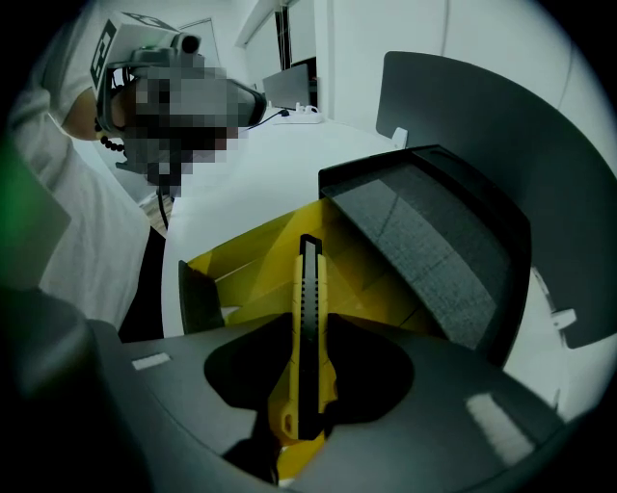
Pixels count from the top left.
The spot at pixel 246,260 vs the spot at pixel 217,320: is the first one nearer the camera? No
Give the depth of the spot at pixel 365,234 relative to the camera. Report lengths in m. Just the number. 0.109
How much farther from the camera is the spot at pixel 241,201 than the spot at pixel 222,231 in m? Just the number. 0.034
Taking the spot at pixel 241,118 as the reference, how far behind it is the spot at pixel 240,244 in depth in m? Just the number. 0.064
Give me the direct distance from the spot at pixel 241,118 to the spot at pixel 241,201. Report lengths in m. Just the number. 0.171
